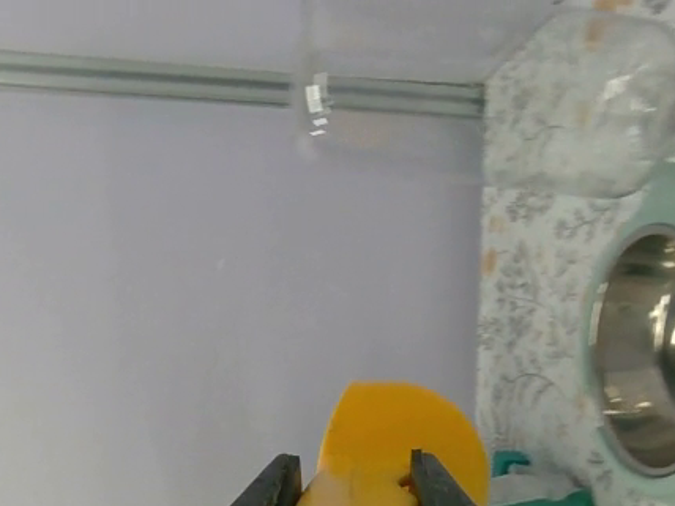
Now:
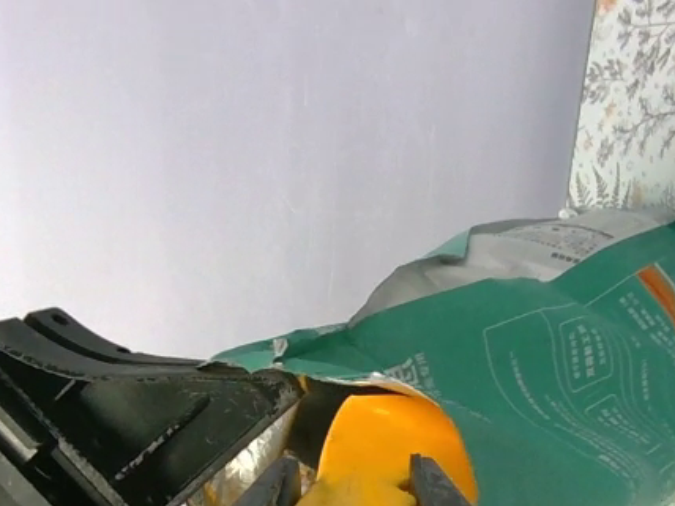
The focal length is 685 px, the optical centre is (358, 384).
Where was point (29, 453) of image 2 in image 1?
out of view
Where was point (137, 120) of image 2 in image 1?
[92, 376]
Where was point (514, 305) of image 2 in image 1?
out of view
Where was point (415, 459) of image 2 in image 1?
on the gripper
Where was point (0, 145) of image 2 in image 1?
out of view
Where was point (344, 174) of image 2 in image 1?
[279, 410]
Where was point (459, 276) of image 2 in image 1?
out of view
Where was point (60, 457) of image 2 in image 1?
out of view
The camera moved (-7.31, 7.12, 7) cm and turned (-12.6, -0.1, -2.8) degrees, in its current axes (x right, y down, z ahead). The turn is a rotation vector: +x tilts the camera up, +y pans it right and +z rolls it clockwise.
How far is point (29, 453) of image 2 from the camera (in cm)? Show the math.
In image 1: out of view, so can't triangulate
Depth by eye: about 25.2 cm
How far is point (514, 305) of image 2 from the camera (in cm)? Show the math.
In image 1: out of view, so can't triangulate
Depth by eye: about 27.3 cm
